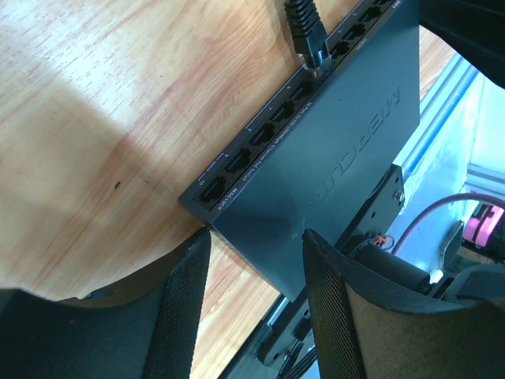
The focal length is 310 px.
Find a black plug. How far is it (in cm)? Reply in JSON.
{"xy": [309, 35], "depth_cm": 13.0}
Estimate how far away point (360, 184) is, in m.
0.192
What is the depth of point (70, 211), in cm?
10.3
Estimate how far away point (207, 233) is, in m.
0.137
